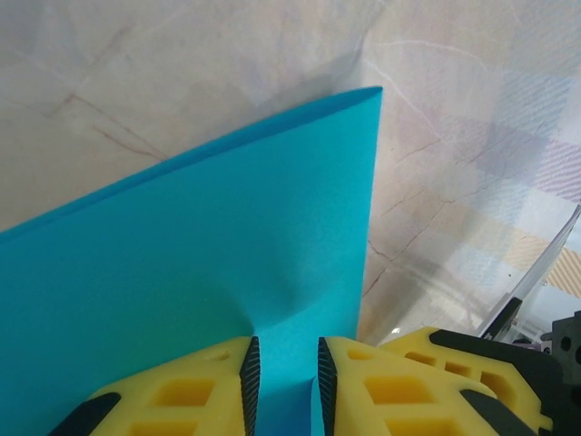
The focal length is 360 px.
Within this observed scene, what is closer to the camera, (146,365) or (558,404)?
(146,365)

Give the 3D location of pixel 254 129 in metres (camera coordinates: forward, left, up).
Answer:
(0.064, 0.005, 0.016)

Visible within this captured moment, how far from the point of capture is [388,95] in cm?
8.8

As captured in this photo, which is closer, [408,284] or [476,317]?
[408,284]

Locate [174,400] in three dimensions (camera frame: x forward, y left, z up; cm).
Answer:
(6.9, 2.2, -3.5)

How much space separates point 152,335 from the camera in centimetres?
6.7

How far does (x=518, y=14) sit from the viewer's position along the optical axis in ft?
0.380

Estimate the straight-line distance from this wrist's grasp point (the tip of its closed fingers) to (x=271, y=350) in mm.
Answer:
8

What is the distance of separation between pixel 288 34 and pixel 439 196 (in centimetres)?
10.0

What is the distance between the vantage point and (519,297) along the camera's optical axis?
1.516 ft

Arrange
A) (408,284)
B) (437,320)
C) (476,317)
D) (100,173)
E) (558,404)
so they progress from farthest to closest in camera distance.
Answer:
1. (476,317)
2. (437,320)
3. (408,284)
4. (558,404)
5. (100,173)

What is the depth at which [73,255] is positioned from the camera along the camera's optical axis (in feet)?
0.167

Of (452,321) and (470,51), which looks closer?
(470,51)

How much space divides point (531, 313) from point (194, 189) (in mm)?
815

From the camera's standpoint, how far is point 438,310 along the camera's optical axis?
213mm

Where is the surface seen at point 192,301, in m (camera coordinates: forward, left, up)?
(0.070, 0.018, -0.016)

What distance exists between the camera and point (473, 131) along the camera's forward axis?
132 millimetres

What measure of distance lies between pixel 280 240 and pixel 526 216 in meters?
0.268

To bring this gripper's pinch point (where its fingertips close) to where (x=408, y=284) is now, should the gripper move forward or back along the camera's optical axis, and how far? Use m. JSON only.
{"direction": "forward", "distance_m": 0.064}

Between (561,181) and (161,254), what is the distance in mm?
358

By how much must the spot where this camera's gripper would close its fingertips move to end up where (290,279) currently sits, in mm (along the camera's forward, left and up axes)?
(-4, -1, 20)

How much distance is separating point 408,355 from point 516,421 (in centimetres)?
7.4

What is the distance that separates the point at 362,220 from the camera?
98mm

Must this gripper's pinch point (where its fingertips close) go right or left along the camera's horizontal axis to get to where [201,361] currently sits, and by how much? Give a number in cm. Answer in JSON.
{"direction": "left", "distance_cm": 1.8}

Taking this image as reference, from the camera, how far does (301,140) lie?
0.227 feet

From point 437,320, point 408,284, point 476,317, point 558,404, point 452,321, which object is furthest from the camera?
point 476,317

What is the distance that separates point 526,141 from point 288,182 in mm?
173
